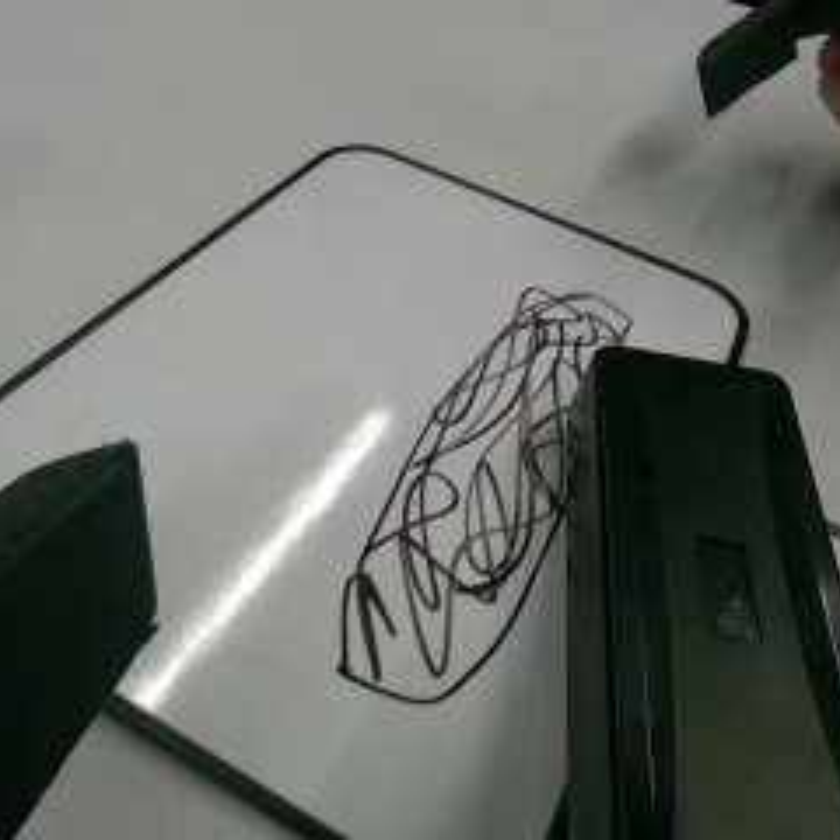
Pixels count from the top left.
the scribble @ (453, 551) depth (from camera): 17.2 cm
the scribble @ (453, 551)_width: 4.1 cm
